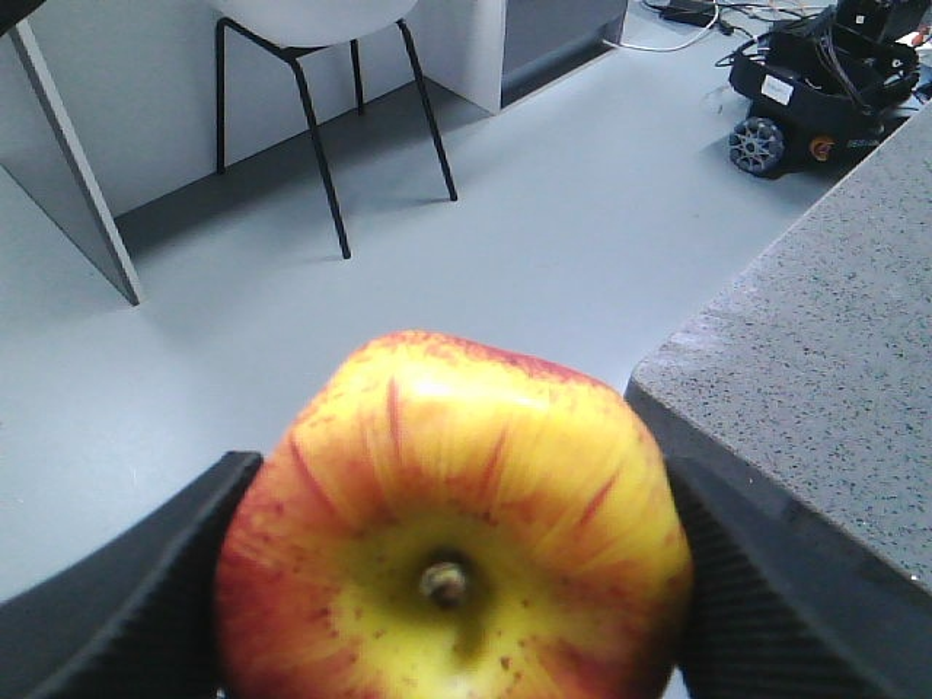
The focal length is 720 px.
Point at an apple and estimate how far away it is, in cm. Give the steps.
Pixel: (457, 530)
Edge pixels: (235, 514), (676, 514)
Size in pixels = 676 - 235 = 441 px
Physical size ~ 5.7 cm
Depth = focal length * physical size / size in pixels = 720 * 5.7 / 441 = 9.3 cm
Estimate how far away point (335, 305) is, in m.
1.652
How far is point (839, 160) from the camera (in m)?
2.046
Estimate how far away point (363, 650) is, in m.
0.089
